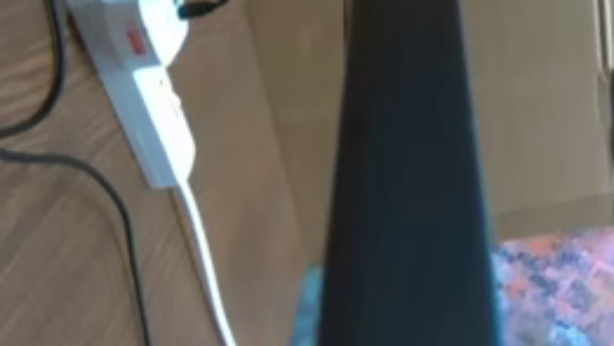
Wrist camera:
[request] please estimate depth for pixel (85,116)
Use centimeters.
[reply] 50.7 cm
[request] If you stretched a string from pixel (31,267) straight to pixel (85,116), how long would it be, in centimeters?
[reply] 12.2 cm
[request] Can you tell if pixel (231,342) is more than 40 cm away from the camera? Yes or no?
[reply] yes
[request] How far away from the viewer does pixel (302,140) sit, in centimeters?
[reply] 103.2 cm
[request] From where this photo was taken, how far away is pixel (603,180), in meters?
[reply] 0.998 m
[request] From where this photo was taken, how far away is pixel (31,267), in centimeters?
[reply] 42.0 cm
